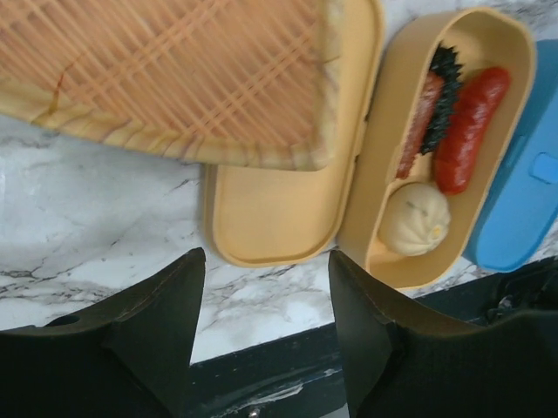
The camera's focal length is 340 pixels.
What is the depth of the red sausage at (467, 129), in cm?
23.6
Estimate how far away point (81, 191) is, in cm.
18.0
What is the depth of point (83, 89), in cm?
14.2
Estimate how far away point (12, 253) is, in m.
0.18
